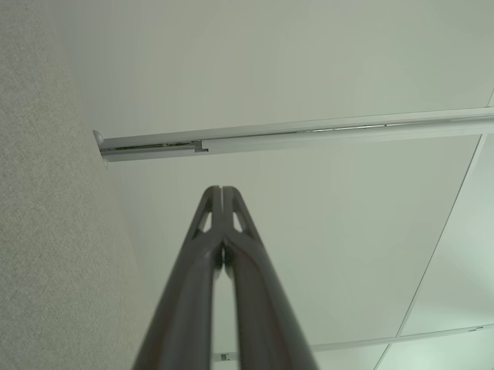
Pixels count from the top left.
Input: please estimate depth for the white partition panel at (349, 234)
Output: 92.1 centimetres.
